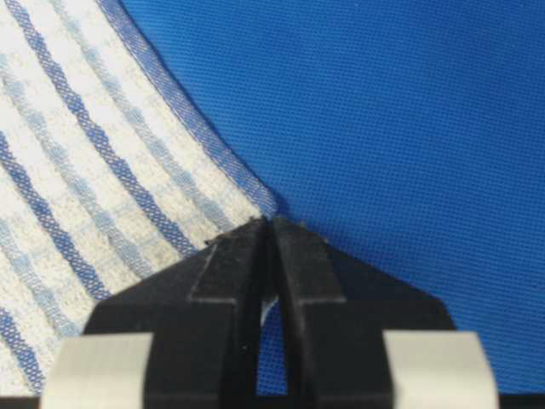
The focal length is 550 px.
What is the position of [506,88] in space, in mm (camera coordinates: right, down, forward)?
(70, -36, 162)

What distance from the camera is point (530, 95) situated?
16.2cm

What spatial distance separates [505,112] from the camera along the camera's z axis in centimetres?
16.1

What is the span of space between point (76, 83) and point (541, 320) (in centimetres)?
14.4

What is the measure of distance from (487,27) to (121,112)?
11.1 centimetres

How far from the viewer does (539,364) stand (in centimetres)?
14.6

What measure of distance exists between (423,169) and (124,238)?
0.284 ft

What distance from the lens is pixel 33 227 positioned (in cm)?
14.6

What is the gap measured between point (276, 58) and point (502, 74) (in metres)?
0.067

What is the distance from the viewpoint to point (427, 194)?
0.155 m

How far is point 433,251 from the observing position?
15.1 centimetres

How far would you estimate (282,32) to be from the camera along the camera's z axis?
163mm

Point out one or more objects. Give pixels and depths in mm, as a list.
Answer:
- towel (93, 169): 150 mm

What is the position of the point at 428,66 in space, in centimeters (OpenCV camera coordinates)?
(4.7, -4.3, 16.3)

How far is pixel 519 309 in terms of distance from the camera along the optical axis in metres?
0.149
